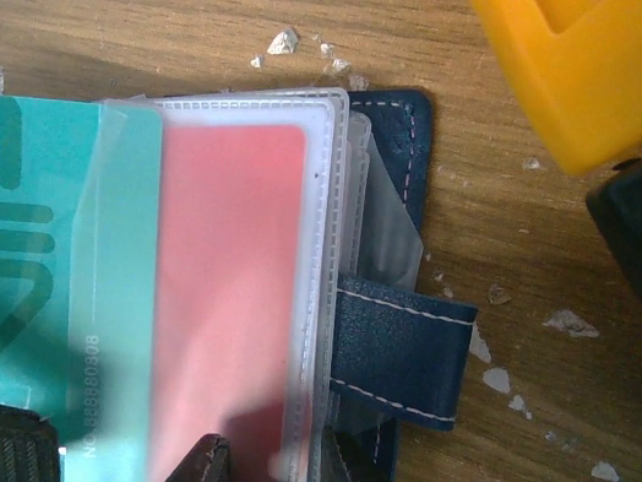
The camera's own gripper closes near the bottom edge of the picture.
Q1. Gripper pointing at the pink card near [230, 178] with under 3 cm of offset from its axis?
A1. No

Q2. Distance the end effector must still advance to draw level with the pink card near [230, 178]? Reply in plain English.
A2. To be level with the pink card near [230, 178], the gripper must still advance 0.018 m.

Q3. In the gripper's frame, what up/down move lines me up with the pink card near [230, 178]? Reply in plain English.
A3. The gripper's vertical error to the pink card near [230, 178], expressed in its own frame, is 0.052 m up.

